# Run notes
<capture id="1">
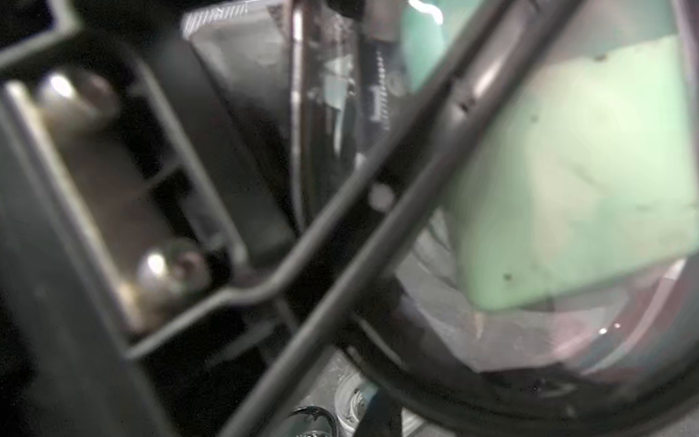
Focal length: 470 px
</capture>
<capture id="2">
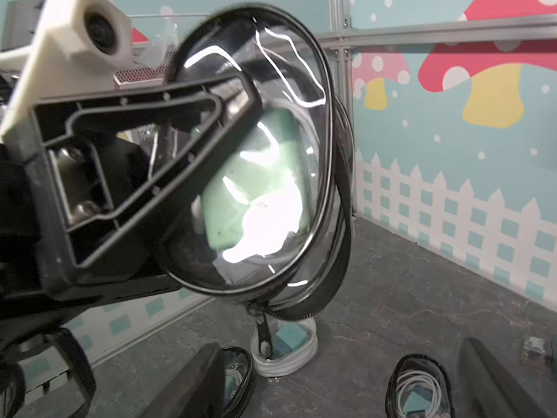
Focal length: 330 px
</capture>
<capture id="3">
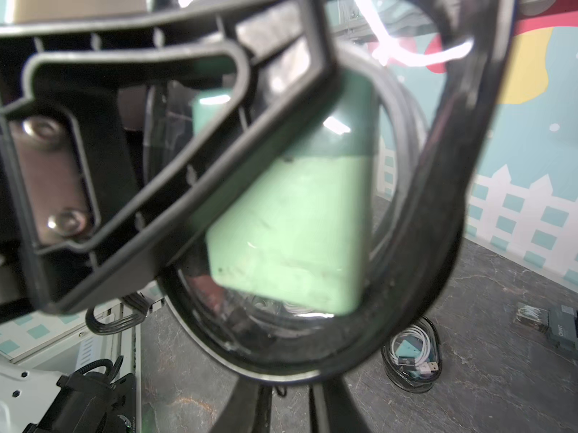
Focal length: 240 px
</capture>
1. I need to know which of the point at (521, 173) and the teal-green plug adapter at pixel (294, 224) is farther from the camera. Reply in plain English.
My answer is the point at (521, 173).
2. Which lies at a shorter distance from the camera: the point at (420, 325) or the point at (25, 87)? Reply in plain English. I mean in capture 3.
The point at (25, 87) is nearer the lens.
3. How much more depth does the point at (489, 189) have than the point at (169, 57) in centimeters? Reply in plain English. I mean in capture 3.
by 46.5 cm
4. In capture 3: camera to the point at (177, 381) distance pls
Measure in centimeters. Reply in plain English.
I'd estimate 44.2 cm.
